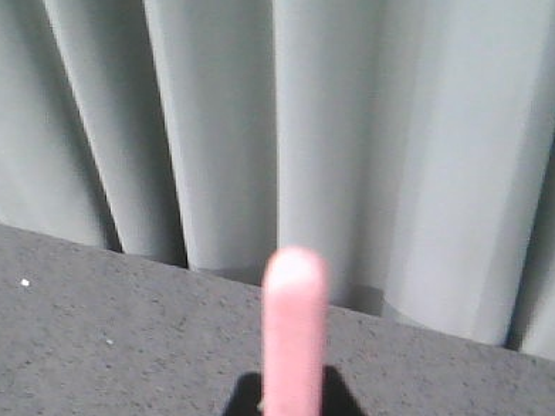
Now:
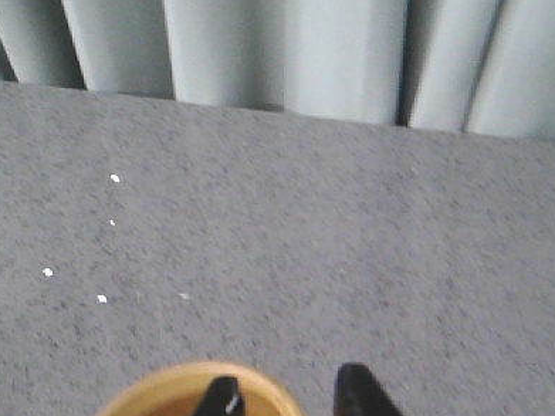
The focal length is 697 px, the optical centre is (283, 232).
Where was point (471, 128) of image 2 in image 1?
out of view
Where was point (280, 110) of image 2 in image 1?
[384, 316]
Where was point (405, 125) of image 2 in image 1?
[516, 351]
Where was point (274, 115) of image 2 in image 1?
[379, 321]
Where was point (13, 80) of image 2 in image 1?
[119, 251]
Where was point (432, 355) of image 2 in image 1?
out of view
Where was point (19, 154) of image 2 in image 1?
[121, 343]
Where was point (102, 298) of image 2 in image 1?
out of view
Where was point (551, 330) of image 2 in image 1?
out of view
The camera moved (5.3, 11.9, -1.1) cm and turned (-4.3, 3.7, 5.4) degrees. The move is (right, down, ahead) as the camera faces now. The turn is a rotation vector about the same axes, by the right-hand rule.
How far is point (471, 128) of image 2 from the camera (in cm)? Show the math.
In image 1: out of view, so can't triangulate
Depth by eye ≈ 54.7 cm
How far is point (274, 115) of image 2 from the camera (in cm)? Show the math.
In image 1: (379, 321)
Lens distortion: small
Corrected for the turn = (379, 321) rotated by (4.3, -3.7, -5.4) degrees = (338, 261)
Shift in y = 261 − 115 = 146 px
Pixels from centre = 261 − 232 = 29 px
Depth = (focal length × move down − pixels from centre × move ahead) / shift = (697 × 11.9 − 29 × (-1.1)) / 146 = (8294.3 − (-31.9)) / 146 = 8326.2 / 146 = 57.0 cm
